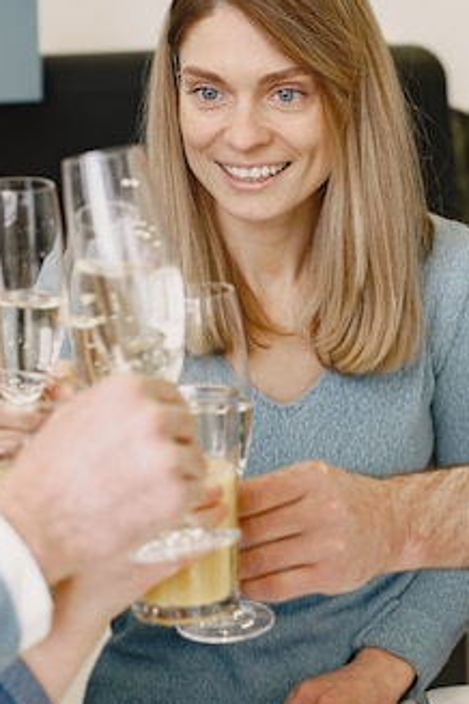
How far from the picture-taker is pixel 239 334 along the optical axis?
1.43 meters

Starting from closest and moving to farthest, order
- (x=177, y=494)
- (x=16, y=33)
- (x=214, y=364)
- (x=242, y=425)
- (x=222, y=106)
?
(x=177, y=494) → (x=242, y=425) → (x=214, y=364) → (x=222, y=106) → (x=16, y=33)

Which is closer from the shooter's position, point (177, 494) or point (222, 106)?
point (177, 494)

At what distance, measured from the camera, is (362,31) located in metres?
2.06

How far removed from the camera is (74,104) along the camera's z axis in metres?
3.06

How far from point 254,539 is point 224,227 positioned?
0.65 m

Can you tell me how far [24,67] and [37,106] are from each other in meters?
0.14

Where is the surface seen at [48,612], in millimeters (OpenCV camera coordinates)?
(-102, 143, 1032)

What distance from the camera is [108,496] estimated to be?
3.35 ft

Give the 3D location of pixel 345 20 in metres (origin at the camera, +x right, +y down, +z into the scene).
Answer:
(0.12, -0.37, 2.04)

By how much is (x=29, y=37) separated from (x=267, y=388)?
108cm

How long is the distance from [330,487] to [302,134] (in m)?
0.54

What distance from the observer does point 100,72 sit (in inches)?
122

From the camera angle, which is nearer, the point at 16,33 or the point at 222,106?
the point at 222,106

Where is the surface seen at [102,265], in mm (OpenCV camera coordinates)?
(-83, -54, 1162)

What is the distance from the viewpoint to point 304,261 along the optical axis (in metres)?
2.13

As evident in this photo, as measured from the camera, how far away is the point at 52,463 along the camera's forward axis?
1.02 metres

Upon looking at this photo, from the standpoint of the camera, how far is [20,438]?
1218 mm

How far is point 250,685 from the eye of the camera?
6.48ft

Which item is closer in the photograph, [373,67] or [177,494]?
[177,494]

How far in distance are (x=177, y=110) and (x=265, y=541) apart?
702 mm

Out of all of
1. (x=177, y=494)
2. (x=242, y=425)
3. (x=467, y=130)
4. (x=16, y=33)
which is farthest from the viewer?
(x=467, y=130)

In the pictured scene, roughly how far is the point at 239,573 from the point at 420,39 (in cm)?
268
